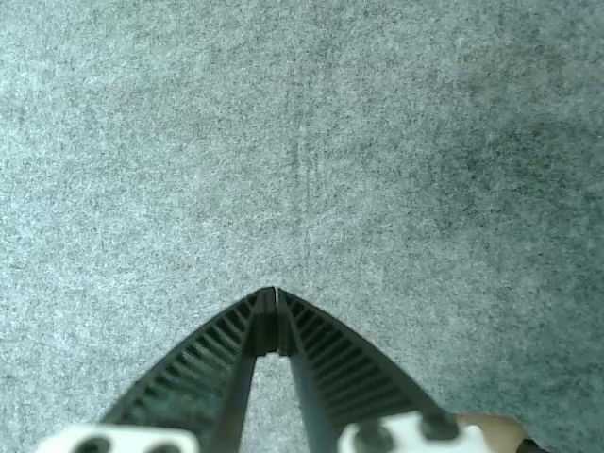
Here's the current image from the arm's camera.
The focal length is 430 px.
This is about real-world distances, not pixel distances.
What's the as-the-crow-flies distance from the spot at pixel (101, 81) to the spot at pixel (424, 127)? 22.0 cm.
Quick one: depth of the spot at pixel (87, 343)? 29.5 cm.
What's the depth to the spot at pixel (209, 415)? 8.2 cm.
